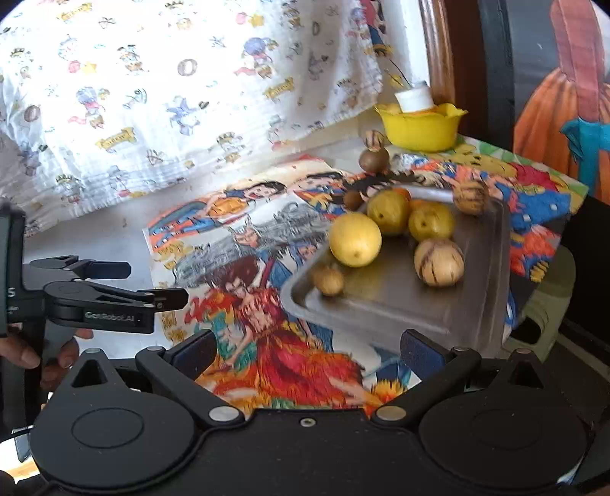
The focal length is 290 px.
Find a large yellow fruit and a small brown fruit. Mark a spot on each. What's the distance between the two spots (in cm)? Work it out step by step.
Large yellow fruit: at (355, 239), depth ≈ 27.9 cm
Small brown fruit: at (329, 281), depth ≈ 26.7 cm
Difference in the image plane ≈ 4.8 cm
Depth difference = 27.9 - 26.7 = 1.2 cm
Total distance = √(difference in the image plane² + depth difference²) = √(4.8² + 1.2²) = 4.9 cm
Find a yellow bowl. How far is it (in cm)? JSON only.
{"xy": [421, 128], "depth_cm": 51.7}
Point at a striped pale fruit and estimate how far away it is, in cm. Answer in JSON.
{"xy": [439, 262], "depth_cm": 23.9}
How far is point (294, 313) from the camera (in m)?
0.251
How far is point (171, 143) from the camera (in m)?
0.411
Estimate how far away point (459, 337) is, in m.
0.205
